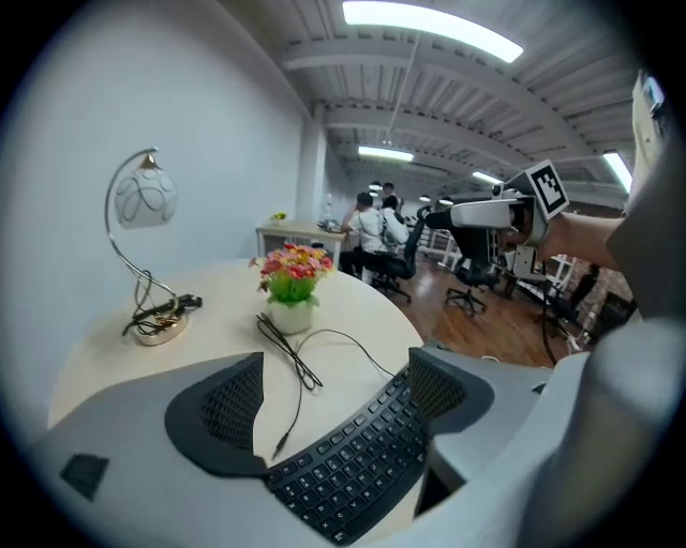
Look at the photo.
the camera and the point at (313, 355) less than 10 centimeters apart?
no
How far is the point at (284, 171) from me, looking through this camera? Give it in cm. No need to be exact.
205 centimeters
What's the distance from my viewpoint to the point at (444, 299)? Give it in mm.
2191 millimeters
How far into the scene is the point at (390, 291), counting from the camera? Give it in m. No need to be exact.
2.25 meters
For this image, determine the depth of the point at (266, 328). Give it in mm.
355 millimeters
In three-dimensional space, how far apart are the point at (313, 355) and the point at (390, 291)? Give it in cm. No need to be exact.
210 centimeters
